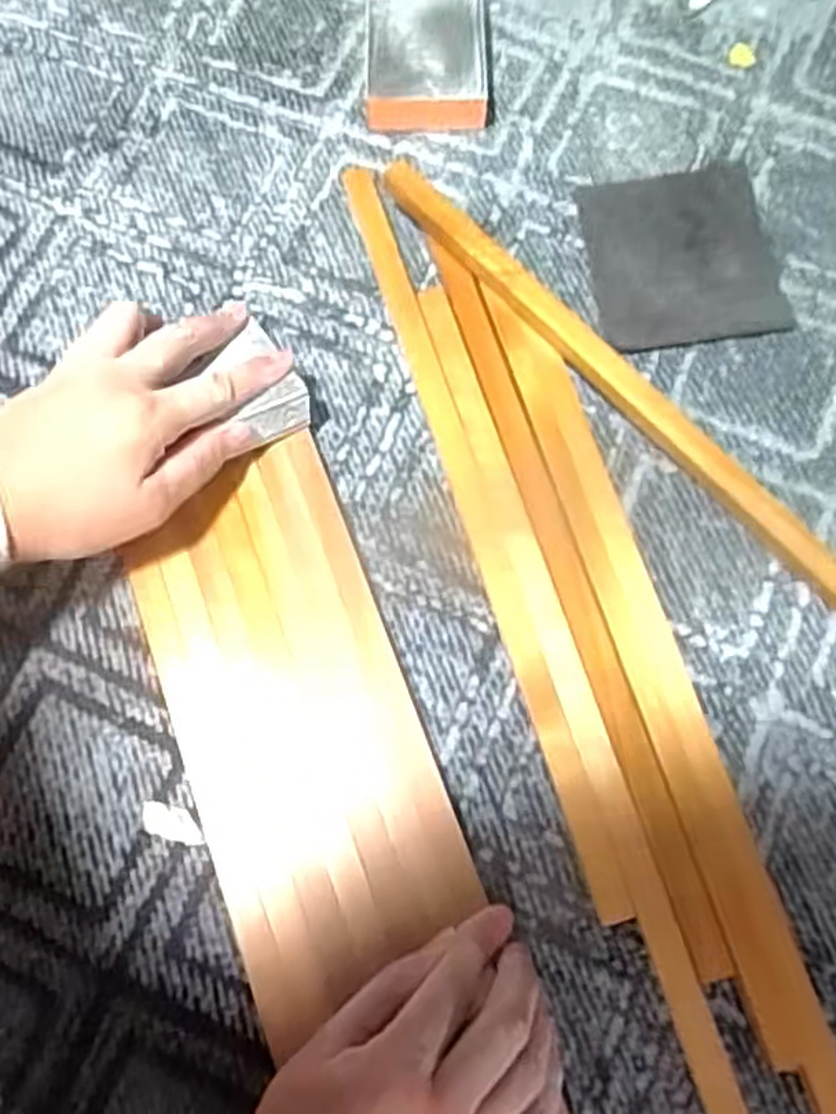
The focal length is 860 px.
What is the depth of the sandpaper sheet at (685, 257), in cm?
47.3
